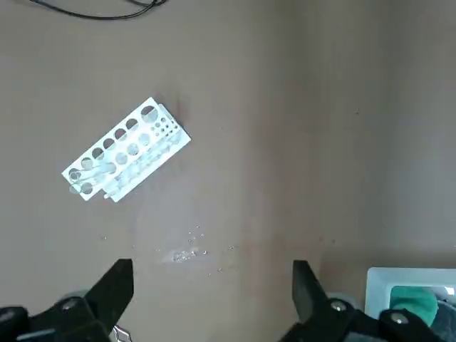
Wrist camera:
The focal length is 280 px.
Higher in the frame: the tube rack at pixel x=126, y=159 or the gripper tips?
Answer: The tube rack at pixel x=126, y=159.
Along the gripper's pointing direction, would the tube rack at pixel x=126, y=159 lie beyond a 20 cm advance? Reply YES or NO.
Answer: YES.
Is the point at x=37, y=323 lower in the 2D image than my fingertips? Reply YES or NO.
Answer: YES.
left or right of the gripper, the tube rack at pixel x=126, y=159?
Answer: Left.
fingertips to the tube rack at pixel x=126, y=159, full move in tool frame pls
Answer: 18.8 cm left, 3.4 cm up, 35.8 cm forward.
